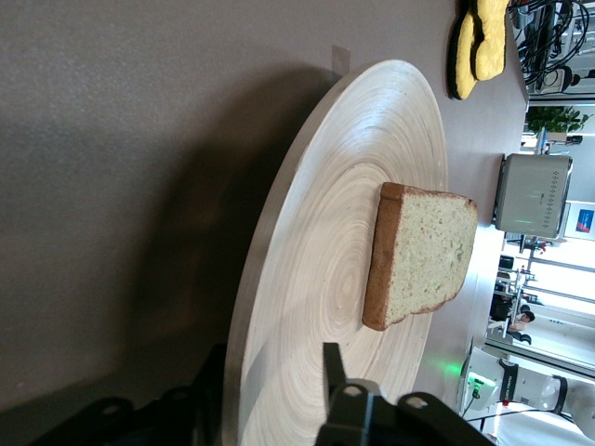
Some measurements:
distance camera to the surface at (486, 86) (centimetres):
68
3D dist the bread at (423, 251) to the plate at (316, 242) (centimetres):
14
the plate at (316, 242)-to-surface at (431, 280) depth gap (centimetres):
12
